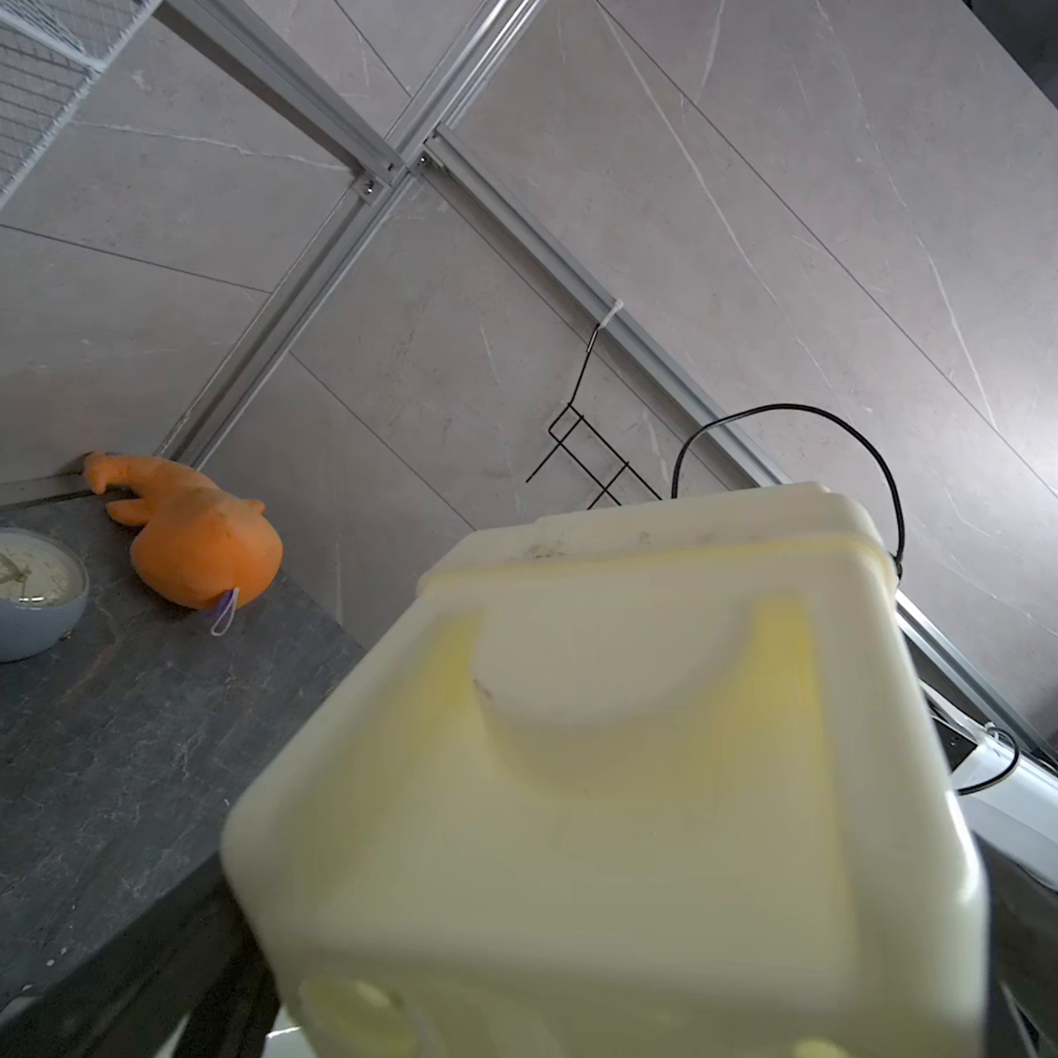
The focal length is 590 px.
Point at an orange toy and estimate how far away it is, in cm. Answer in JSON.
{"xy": [209, 545], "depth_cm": 53.9}
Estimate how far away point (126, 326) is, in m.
0.531
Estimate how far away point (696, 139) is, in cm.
63.9
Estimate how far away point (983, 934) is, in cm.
5.5
